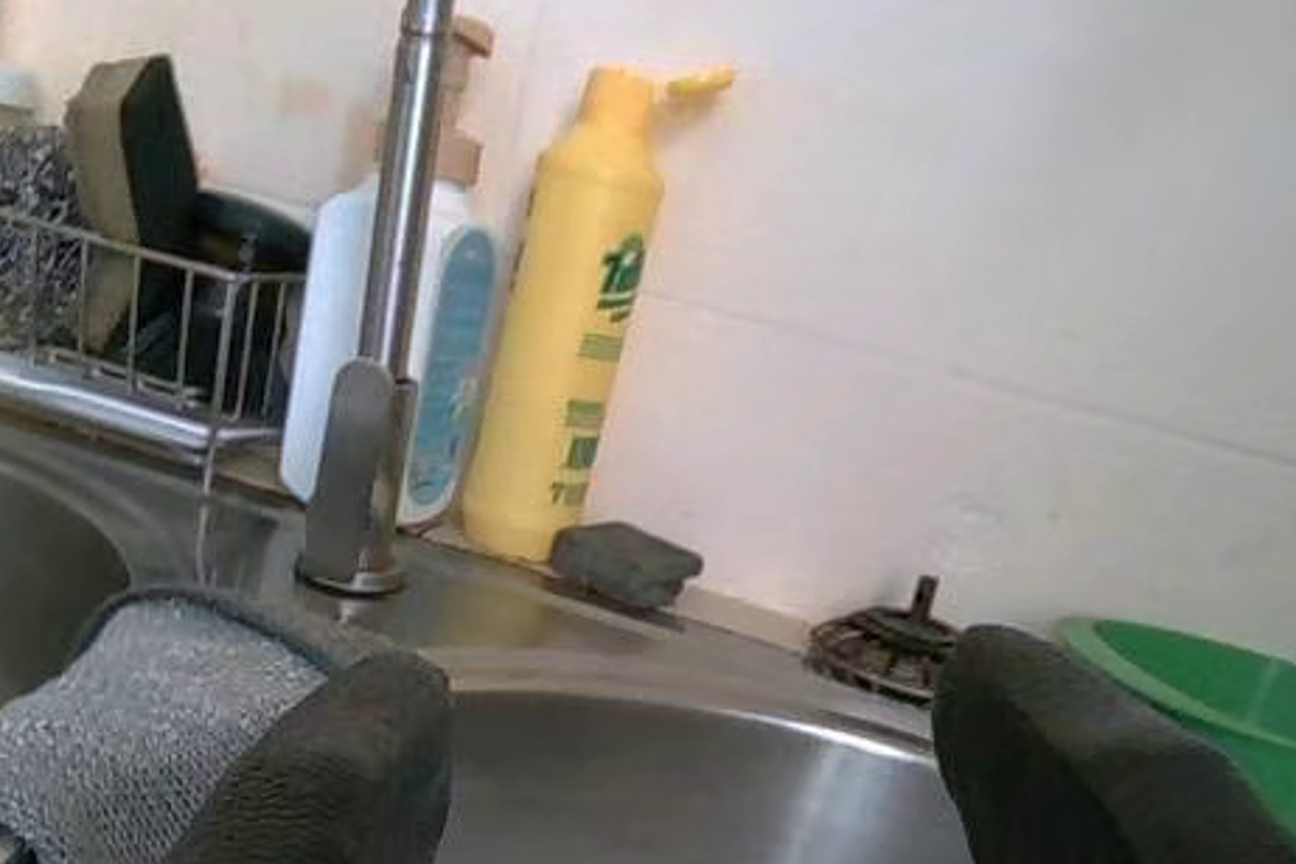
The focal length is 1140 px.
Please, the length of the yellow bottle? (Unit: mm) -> The length of the yellow bottle is about 195 mm.
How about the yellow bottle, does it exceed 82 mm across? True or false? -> false
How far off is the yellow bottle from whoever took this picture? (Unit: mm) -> The camera is separated from the yellow bottle by 439 mm.
